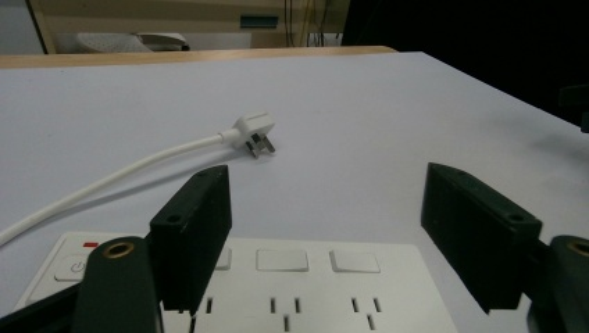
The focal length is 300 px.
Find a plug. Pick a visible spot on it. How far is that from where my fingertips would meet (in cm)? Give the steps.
Where the fingertips would meet: at (320, 186), depth ≈ 11.4 cm
Plug: at (247, 133), depth ≈ 26.5 cm
Ahead = object depth - fingertip depth = 26.5 - 11.4 = 15.1 cm
Right of the fingertips ≈ -5.1 cm
Down from the fingertips ≈ -3.6 cm
Straight-line distance = √(ahead² + right² + down²) = √(15.1² + (-5.1)² + (-3.6)²) = 16.3 cm
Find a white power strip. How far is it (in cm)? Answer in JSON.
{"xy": [291, 286], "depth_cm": 16.1}
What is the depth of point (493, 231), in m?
0.071
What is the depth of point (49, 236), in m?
0.189
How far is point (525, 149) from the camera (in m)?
0.395
